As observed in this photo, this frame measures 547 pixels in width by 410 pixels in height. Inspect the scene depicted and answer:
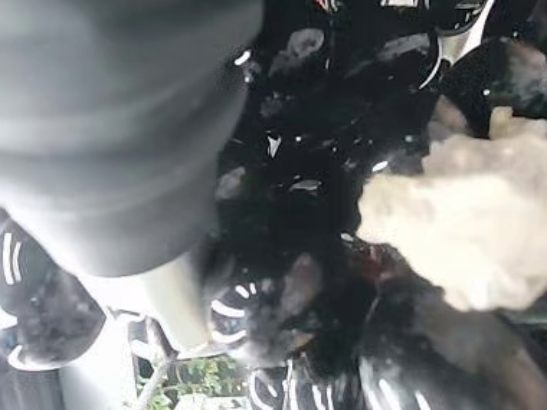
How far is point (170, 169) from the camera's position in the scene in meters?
0.063

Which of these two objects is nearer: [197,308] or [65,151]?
[65,151]

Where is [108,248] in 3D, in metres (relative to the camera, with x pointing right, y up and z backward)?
(-0.025, -0.007, -0.070)

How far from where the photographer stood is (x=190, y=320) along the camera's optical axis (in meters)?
0.081

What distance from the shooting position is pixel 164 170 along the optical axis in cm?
6.2

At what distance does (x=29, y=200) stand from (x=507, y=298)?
0.067 meters

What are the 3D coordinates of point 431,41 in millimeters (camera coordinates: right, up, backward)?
(31, 33, -92)

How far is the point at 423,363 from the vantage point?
0.218 feet

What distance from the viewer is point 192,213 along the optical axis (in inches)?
2.81

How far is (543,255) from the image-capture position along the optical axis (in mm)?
62

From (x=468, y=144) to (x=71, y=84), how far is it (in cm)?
5.6

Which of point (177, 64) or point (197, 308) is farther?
point (197, 308)

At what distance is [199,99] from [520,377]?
0.060m

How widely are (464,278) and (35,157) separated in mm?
61

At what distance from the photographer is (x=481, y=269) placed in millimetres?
63

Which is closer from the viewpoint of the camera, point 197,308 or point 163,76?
point 163,76

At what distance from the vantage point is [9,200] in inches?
2.46

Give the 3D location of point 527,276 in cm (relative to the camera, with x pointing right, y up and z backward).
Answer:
(3.5, -1.0, -6.2)

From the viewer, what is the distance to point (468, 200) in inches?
2.52
